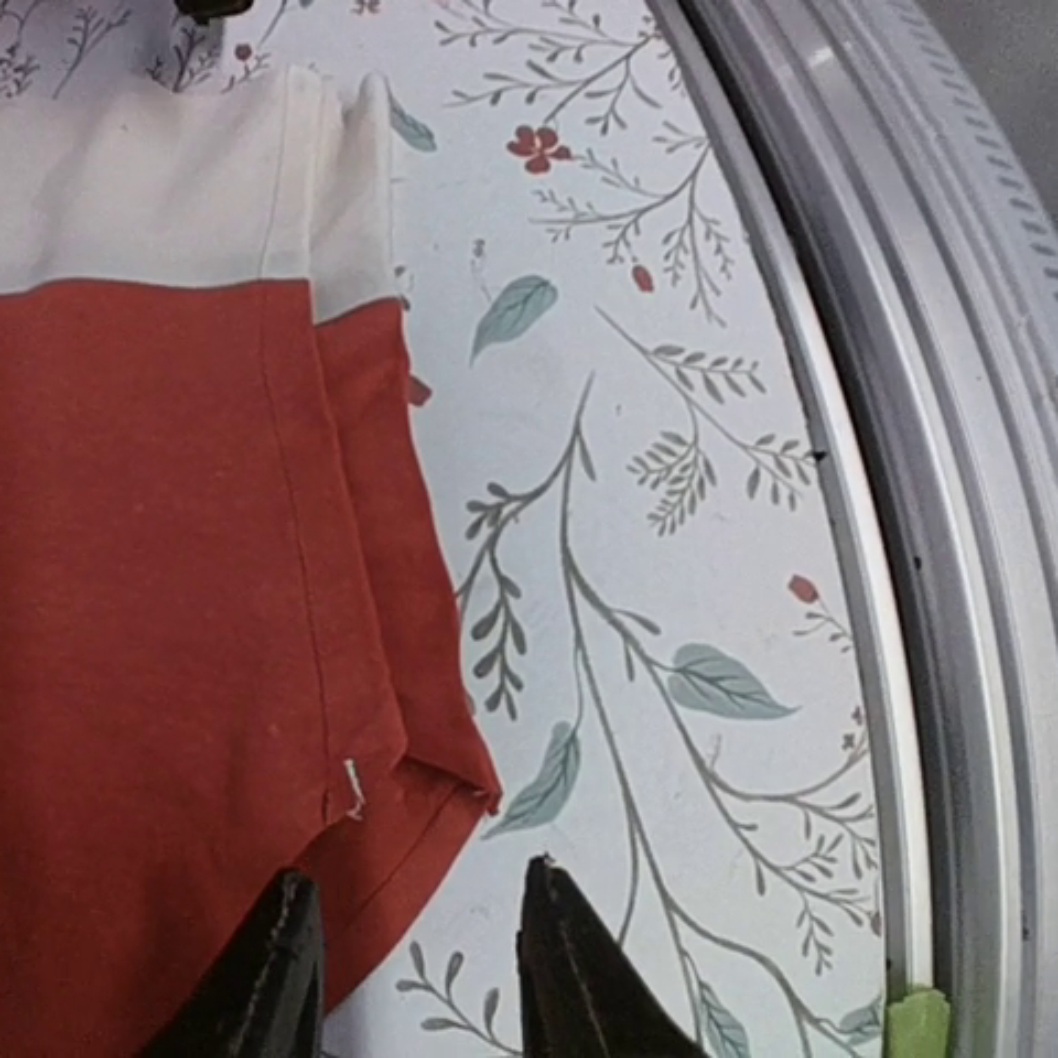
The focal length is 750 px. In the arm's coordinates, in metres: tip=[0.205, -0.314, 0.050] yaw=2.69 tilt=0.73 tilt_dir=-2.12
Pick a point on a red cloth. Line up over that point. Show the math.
Red cloth: pixel (51, 618)
Going straight down, the gripper lands at: (400, 849)
Error right in the image ≈ -0.072 m
Error up in the image ≈ 0.043 m
Image right, in the arm's axes = (cos(yaw), sin(yaw)) = (cos(2.69), sin(2.69)) = (-0.900, 0.436)
Image up, in the arm's axes = (-sin(yaw), cos(yaw)) = (-0.436, -0.900)
Move = error right × image right + error up × image up = -0.072 × (-0.900, 0.436) + 0.043 × (-0.436, -0.900) = (0.046, -0.070) m
New position = tip + move = (0.205, -0.314) + (0.046, -0.070) = (0.251, -0.384) m
Distance to move = √(0.046² + (-0.070)²) = 0.084 m
Lined up before the move (within 0.02 m)? 0.084 ≥ 0.02, so no
